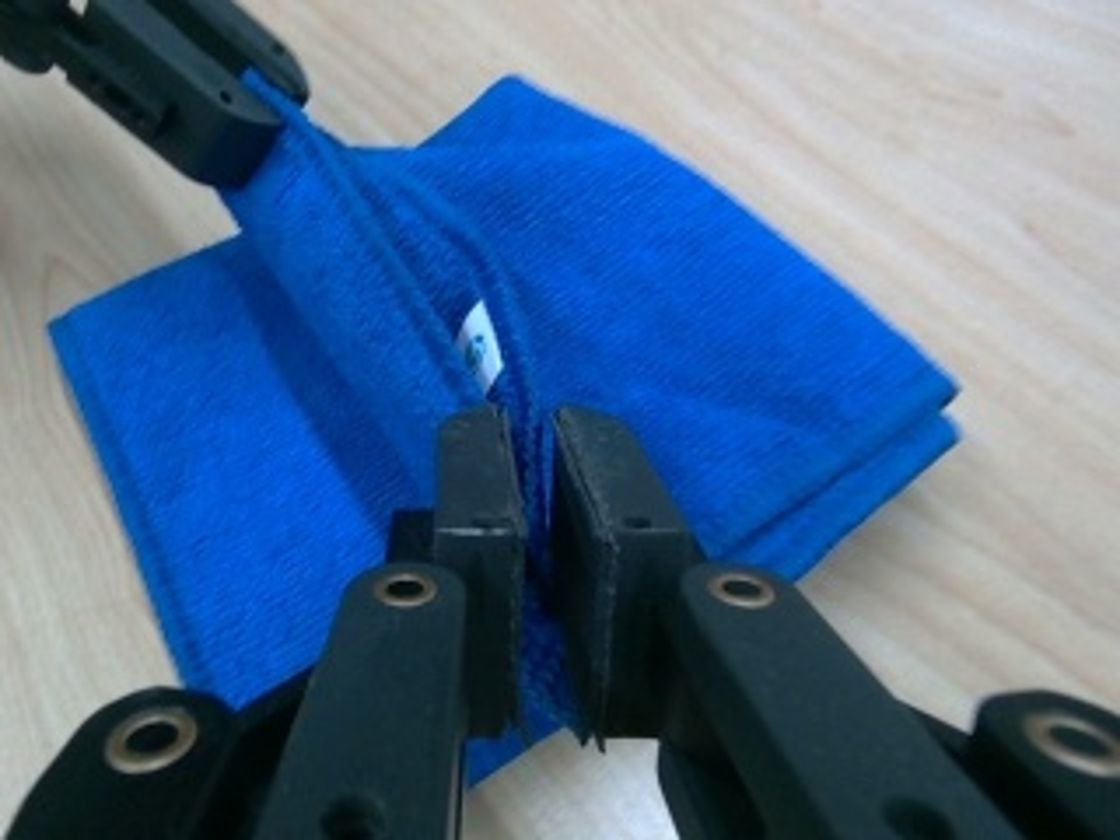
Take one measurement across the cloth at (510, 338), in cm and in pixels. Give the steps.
True span ≈ 16.4 cm
Edge pixels: (94, 436), (816, 267)
Apparent span = √((816 - 94)² + (436 - 267)²) = 742 px
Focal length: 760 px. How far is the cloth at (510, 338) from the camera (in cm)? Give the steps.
Distance = focal length × true span / apparent span = 760 × 16.4 / 742 = 16.8 cm
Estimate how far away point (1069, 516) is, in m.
0.162
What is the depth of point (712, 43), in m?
0.274
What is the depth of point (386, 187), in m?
0.159
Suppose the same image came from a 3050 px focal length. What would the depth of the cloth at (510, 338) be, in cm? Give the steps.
Distance = focal length × true span / apparent span = 3050 × 16.4 / 742 = 67.4 cm
